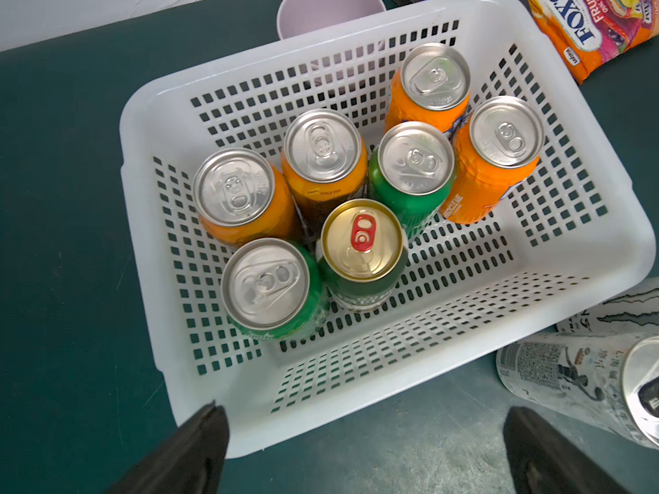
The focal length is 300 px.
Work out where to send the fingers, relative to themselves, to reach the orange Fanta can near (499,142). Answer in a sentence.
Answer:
Using the gripper's own axes, the move from the fingertips to the orange Fanta can near (499,142) is 95 mm to the right, 60 mm up and 161 mm forward.
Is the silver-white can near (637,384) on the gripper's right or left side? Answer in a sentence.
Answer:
To grasp the silver-white can near (637,384), the jaws have to slide right.
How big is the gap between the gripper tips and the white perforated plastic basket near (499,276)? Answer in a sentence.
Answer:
The white perforated plastic basket near (499,276) sits 254 mm from the gripper's fingertips.
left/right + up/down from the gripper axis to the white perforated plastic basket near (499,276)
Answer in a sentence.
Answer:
It's 137 mm to the right and 69 mm down in the gripper's frame.
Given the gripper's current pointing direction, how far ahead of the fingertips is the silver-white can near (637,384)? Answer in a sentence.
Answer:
Moving straight along its axis, the tool tip reaches the level of the silver-white can near (637,384) after 47 mm.
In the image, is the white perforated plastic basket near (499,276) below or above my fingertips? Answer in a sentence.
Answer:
In the image, the white perforated plastic basket near (499,276) is above the fingertips.
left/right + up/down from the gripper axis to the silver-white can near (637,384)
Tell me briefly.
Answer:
Shift 142 mm to the right and 39 mm down.
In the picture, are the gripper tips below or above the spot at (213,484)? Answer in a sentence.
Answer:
In the picture, the gripper tips are above the spot at (213,484).
